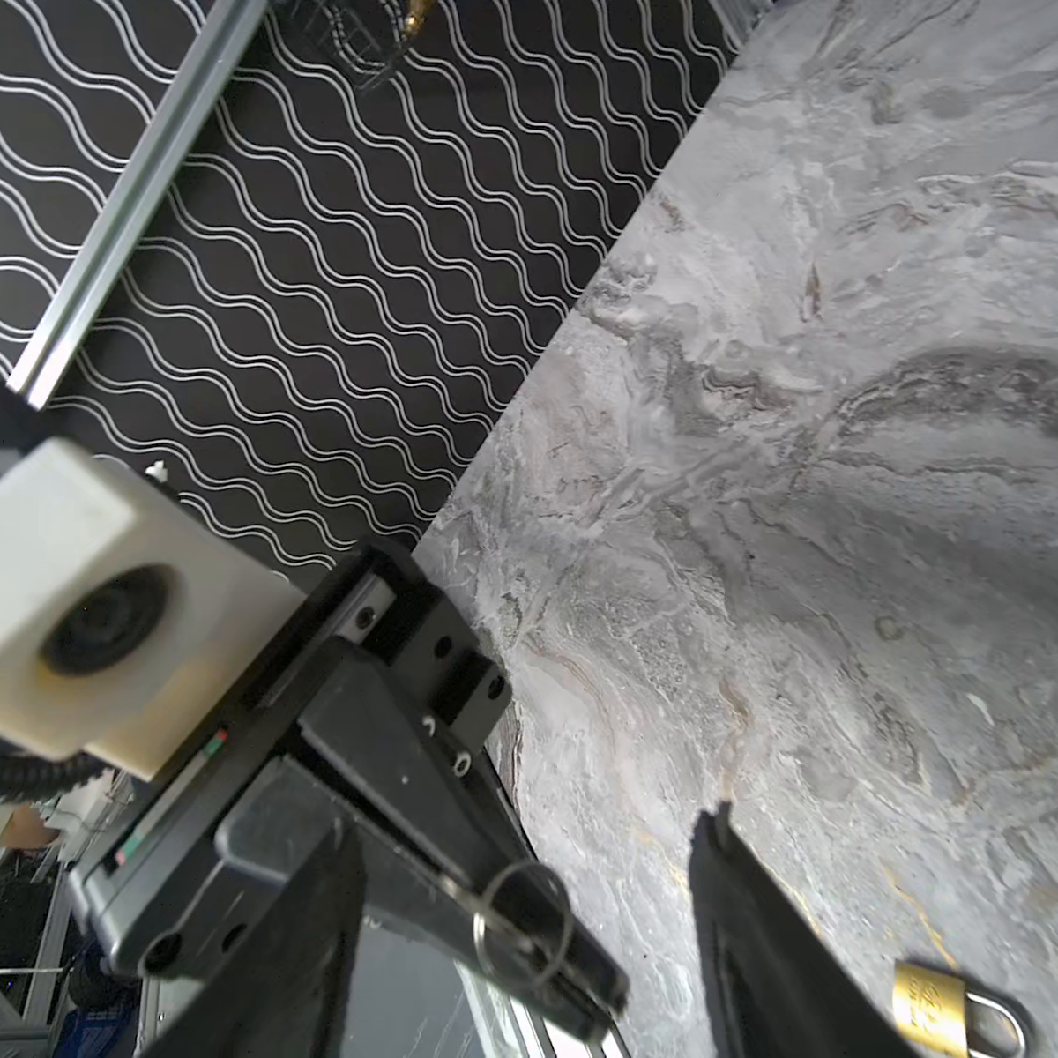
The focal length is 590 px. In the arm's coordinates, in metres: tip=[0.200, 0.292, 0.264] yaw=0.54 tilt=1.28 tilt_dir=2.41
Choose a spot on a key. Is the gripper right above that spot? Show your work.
Key: at (520, 920)
Going straight down, the gripper lands at: (958, 957)
Error right in the picture ≈ -0.018 m
Error up in the picture ≈ -0.005 m (measured in the arm's xy plane; from this camera angle, the point appears above the landing spot)
Picture right, in the arm's axes = (cos(yaw), sin(yaw)) = (cos(0.54), sin(0.54)) = (0.858, 0.514)
Picture up, in the arm's axes = (-sin(yaw), cos(yaw)) = (-0.514, 0.858)
Move = error right × picture right + error up × picture up = -0.018 × (0.858, 0.514) + (-0.005) × (-0.514, 0.858) = (-0.013, -0.014) m
Goal = tip + move = (0.200, 0.292) + (-0.013, -0.014) = (0.187, 0.278) m
Length of the move = √((-0.013)² + (-0.014)²) = 0.019 m
Lined up (within 0.02 m)? 0.019 < 0.02, so yes
